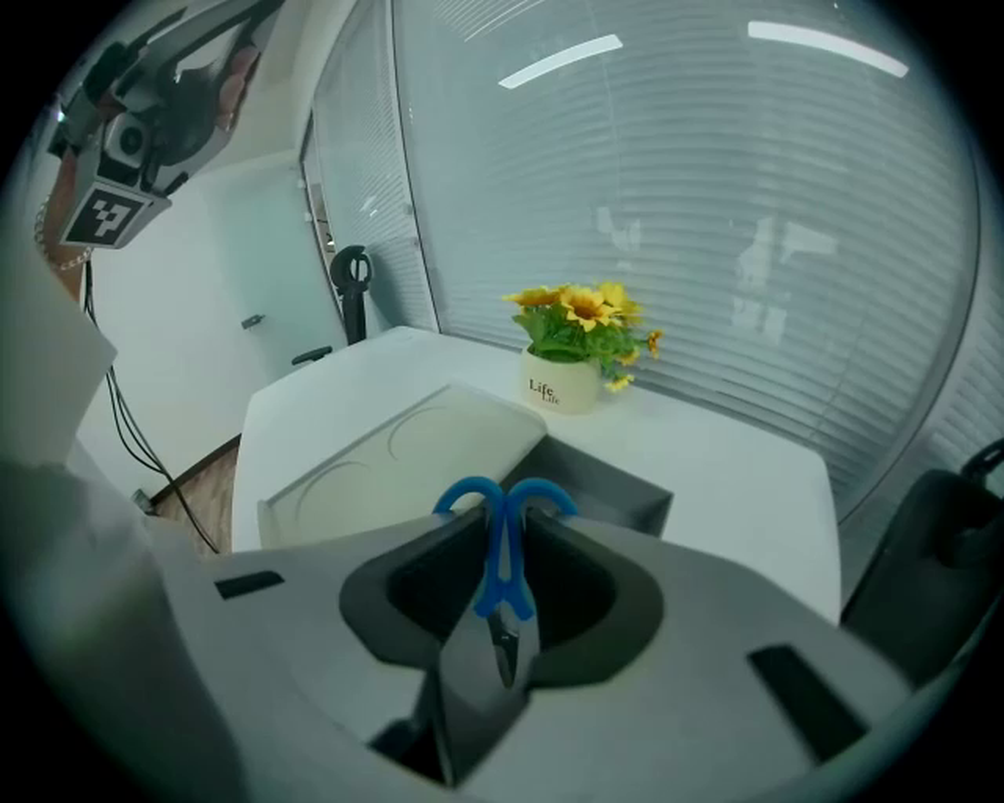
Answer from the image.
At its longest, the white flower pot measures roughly 10.8 centimetres.
